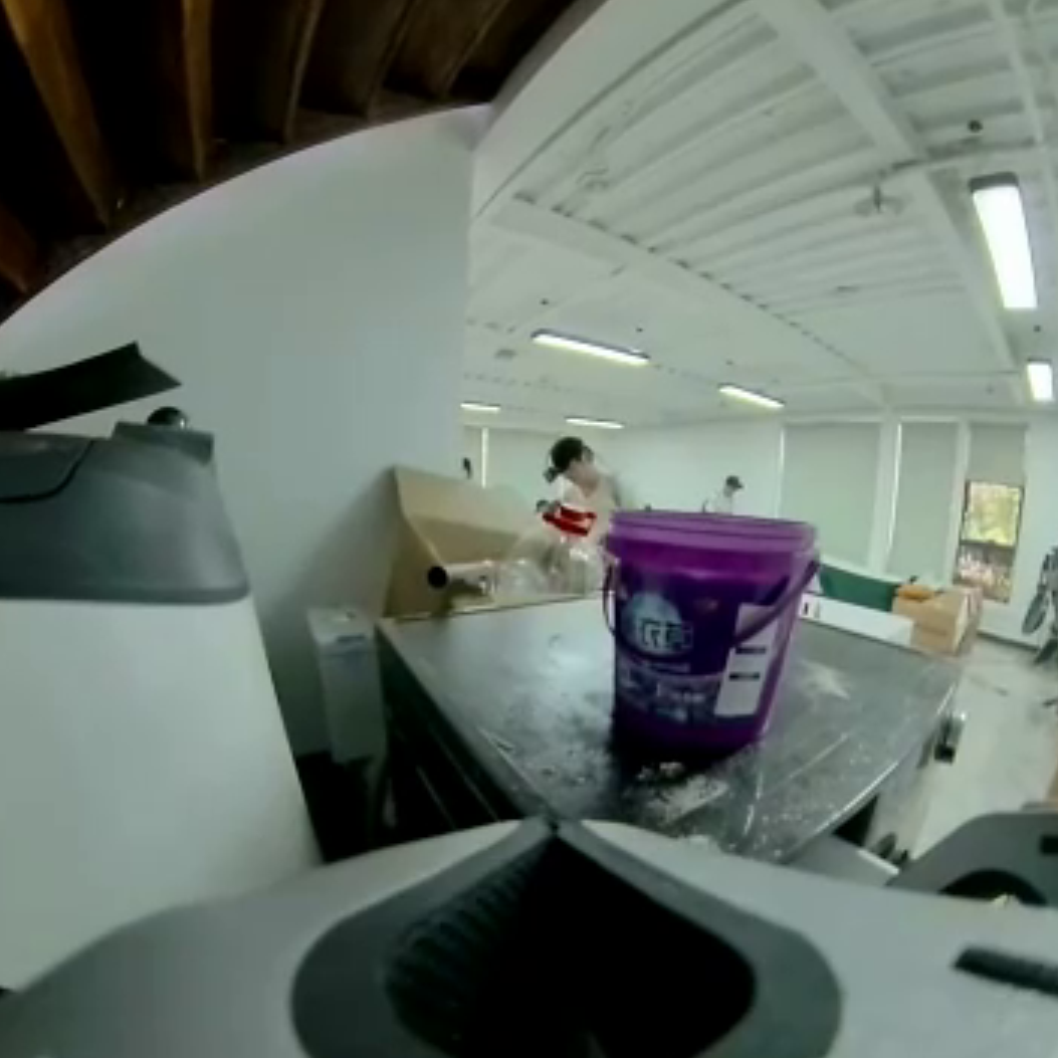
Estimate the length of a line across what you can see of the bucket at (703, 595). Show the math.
Real span ≈ 12.1 cm
Opposite edges: (616, 632), (788, 632)
Span in the image = 788 - 616 = 172 px
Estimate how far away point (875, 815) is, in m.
0.262
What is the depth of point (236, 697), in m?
0.245
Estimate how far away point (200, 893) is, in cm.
19.5
